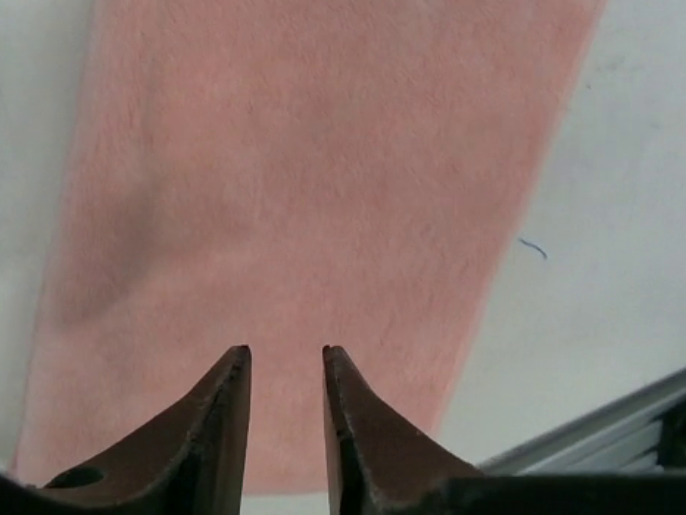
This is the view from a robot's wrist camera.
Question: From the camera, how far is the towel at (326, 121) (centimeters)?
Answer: It's about 21.5 centimeters away.

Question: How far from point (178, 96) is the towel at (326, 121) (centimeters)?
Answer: It comes to 5.5 centimeters.

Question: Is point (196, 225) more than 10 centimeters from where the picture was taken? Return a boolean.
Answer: True

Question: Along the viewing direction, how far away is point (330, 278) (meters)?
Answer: The depth is 0.244 meters.

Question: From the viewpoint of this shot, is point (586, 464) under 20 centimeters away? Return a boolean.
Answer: False

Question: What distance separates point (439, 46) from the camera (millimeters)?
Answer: Estimated at 221 millimeters.

